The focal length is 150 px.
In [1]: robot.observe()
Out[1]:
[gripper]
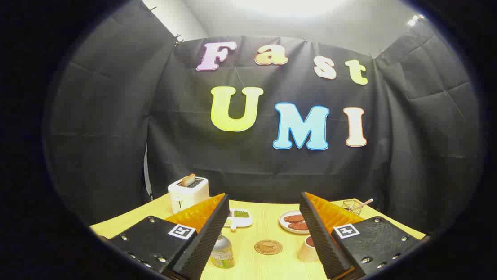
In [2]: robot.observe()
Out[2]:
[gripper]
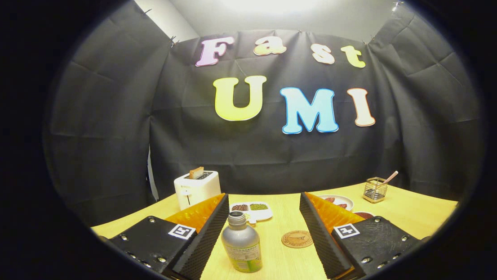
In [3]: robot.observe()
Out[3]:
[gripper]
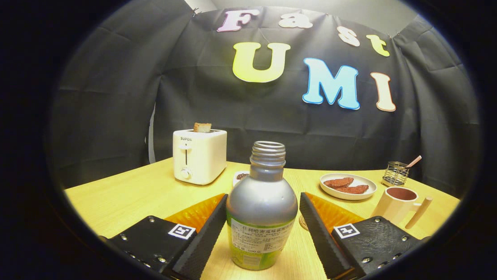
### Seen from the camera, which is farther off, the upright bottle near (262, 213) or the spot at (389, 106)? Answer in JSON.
{"value": "spot at (389, 106)"}

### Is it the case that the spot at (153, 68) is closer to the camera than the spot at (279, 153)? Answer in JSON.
{"value": false}

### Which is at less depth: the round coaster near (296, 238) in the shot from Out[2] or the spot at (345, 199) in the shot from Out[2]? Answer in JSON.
{"value": "round coaster near (296, 238) in the shot from Out[2]"}

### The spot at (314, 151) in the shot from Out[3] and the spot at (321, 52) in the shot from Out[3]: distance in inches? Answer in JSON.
{"value_in": 25.8}

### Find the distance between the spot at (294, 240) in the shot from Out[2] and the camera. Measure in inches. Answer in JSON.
{"value_in": 10.7}

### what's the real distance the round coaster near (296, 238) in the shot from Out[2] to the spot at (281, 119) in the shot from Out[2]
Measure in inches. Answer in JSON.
{"value_in": 25.9}

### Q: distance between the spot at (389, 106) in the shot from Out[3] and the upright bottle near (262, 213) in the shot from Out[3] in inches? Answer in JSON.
{"value_in": 40.7}

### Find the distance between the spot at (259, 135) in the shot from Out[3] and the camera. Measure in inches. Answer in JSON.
{"value_in": 27.9}

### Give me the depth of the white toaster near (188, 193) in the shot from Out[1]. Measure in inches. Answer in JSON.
{"value_in": 19.1}

